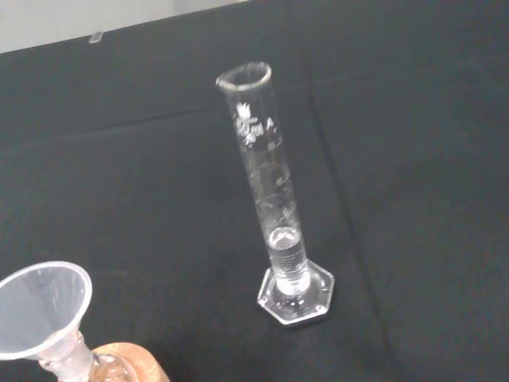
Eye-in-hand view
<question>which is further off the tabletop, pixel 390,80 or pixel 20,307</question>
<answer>pixel 20,307</answer>
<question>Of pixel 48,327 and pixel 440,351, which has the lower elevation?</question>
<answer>pixel 440,351</answer>
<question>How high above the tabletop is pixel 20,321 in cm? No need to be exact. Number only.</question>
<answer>11</answer>
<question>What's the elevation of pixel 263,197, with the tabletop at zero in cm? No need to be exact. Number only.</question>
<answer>11</answer>
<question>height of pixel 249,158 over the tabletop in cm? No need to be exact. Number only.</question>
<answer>15</answer>
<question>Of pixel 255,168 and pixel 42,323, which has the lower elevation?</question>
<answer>pixel 42,323</answer>
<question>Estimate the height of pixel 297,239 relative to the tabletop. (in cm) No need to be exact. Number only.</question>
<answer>7</answer>
